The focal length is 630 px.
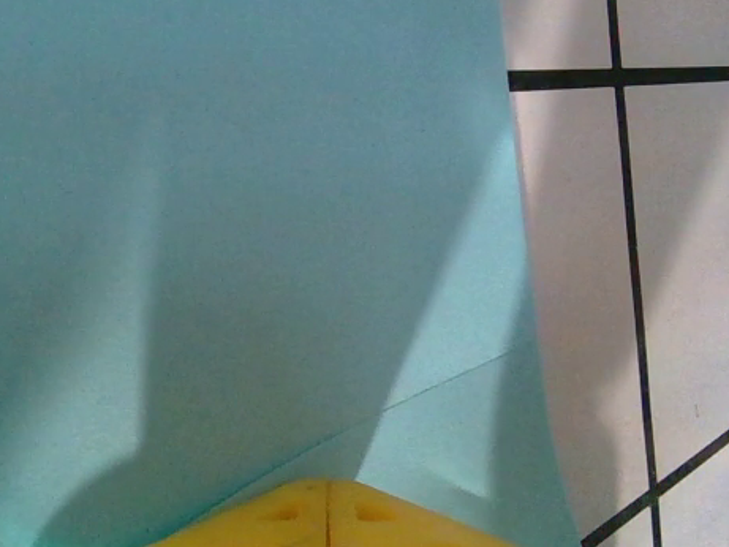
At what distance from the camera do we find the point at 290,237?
0.299ft

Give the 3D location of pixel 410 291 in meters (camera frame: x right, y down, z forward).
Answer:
(0.008, 0.003, 0.107)

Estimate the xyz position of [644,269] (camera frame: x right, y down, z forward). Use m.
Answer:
(0.066, -0.001, 0.154)

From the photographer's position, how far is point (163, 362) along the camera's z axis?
7.9 cm

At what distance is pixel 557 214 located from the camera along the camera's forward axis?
0.132 meters

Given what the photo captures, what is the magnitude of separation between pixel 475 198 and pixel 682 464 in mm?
103

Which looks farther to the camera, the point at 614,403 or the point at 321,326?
the point at 614,403

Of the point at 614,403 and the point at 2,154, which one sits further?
the point at 614,403

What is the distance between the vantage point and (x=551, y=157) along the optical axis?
0.428ft

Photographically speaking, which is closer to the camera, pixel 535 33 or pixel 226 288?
pixel 226 288

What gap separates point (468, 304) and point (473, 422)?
22mm

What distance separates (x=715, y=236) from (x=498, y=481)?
10.2 centimetres

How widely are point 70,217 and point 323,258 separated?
37mm

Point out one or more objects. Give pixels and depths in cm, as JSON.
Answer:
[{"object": "square sheet", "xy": [187, 187], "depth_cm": 8.1}]

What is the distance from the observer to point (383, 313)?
4.04 inches

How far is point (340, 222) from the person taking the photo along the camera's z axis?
9.7 cm

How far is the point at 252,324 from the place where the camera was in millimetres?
87

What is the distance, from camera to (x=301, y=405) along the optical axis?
93 mm
